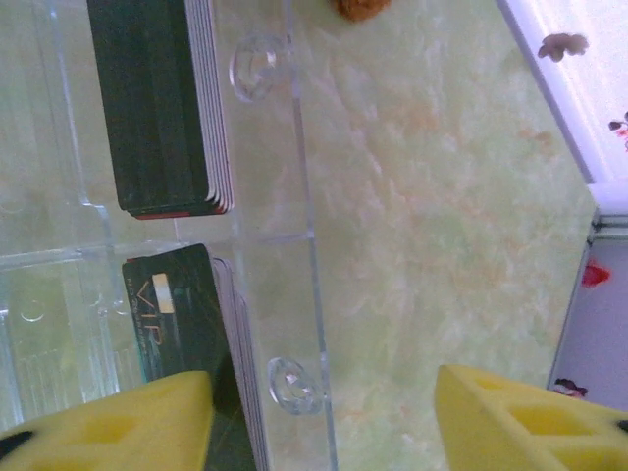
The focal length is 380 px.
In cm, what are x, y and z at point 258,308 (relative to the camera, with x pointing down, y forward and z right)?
(3.9, 20.6, -3.1)

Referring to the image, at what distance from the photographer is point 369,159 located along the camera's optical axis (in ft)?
0.825

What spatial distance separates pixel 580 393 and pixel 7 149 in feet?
2.048

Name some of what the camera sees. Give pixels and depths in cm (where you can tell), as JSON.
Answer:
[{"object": "clear plastic rack", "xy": [294, 235]}, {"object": "gold-lettered card", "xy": [177, 304], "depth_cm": 9.6}, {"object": "credit cards", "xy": [162, 108], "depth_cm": 9.0}]

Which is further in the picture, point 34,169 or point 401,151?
point 401,151

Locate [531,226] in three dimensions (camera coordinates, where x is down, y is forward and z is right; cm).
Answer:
(-1.0, 39.1, 22.1)

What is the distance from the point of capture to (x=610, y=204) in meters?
0.536

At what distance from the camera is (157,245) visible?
17.4 centimetres

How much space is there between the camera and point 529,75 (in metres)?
0.379

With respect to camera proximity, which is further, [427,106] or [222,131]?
[427,106]

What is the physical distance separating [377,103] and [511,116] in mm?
181

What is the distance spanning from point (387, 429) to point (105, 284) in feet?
0.694

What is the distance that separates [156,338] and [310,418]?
0.158 m

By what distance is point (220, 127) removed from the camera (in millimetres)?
88

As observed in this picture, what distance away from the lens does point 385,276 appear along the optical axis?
0.863 feet

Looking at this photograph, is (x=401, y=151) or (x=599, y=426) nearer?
(x=599, y=426)

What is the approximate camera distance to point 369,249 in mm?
253

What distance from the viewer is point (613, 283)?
1.755ft
